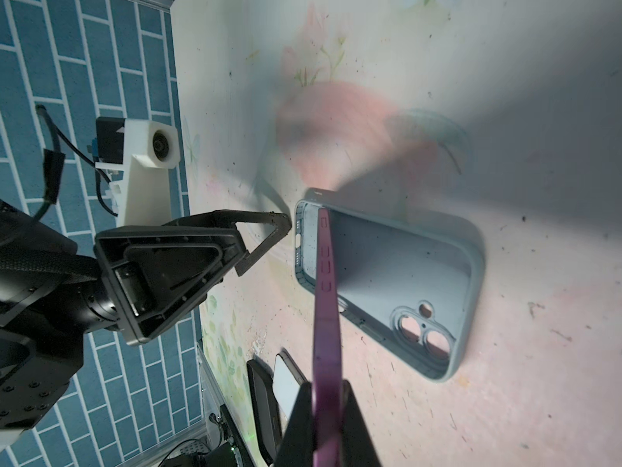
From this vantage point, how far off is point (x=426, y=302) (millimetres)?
That's 148 mm.
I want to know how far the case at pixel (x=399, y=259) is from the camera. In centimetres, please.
Estimated at 16.0 cm.
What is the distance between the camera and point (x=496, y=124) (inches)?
Approximately 4.4 in.
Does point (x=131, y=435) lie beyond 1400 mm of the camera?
no
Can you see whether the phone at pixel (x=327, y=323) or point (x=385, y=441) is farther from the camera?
Point (x=385, y=441) is the more distant one.
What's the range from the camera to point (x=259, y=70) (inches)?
It's about 10.5 in away.
